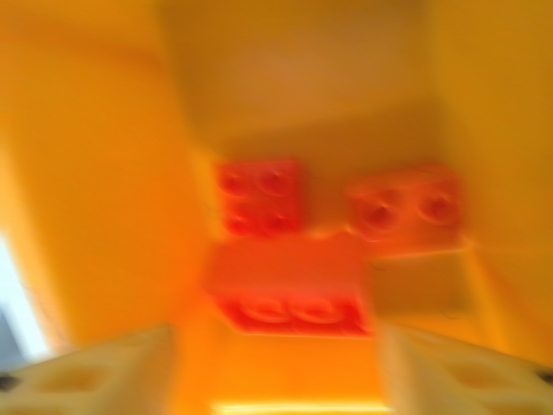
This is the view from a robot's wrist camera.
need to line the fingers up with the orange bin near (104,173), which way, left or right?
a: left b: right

a

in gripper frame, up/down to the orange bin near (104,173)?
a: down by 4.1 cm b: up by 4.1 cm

b

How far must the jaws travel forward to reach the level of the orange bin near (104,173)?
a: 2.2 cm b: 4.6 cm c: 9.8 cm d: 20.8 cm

a

